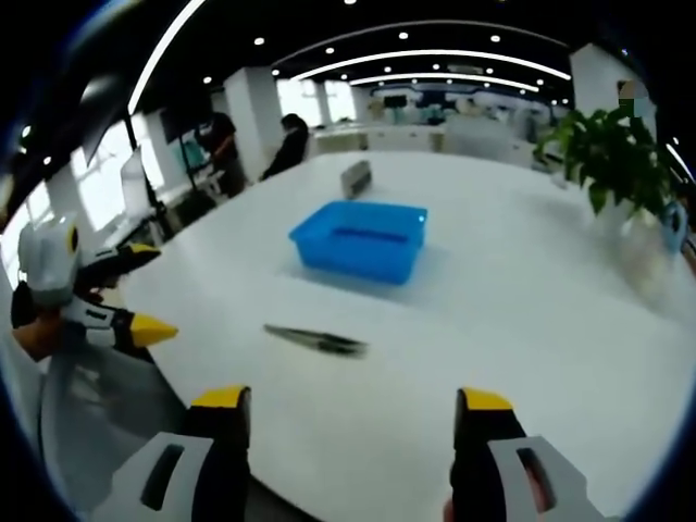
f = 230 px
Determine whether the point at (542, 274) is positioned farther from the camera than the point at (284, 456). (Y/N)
Y

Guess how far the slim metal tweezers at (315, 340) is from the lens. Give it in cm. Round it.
24

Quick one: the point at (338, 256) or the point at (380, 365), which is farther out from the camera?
point at (338, 256)

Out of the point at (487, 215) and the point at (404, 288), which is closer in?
point at (404, 288)

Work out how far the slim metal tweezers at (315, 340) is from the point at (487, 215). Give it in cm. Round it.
40

